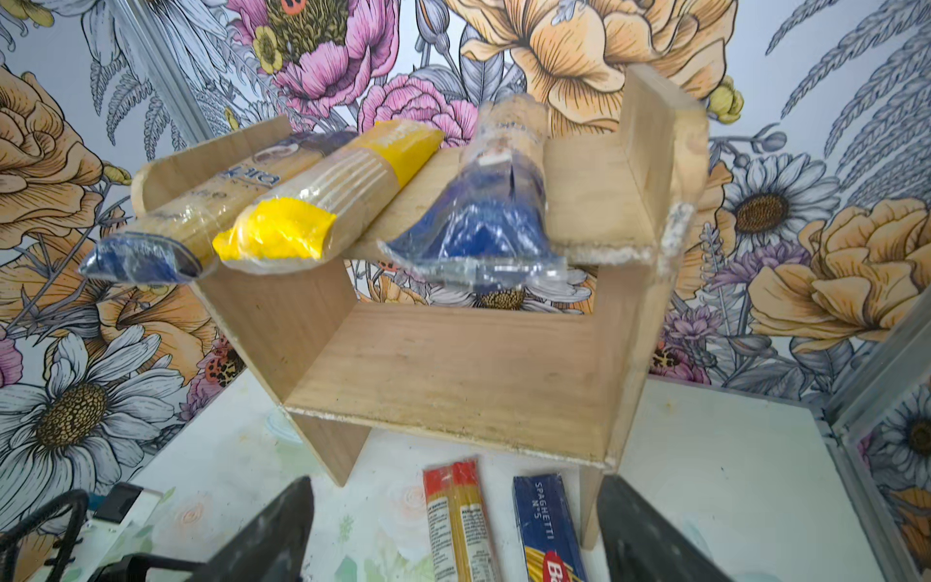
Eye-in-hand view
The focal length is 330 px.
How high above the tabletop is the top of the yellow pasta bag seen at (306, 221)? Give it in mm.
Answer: Roughly 469 millimeters
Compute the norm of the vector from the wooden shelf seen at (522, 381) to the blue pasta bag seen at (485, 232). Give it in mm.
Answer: Roughly 270 millimeters
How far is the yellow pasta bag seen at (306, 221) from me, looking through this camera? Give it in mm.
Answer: Roughly 182 millimeters
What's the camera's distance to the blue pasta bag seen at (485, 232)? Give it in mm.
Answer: Roughly 146 millimeters
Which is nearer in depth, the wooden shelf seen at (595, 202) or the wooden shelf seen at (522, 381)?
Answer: The wooden shelf seen at (595, 202)
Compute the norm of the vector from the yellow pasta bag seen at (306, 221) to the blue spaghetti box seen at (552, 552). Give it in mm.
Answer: Roughly 445 millimeters
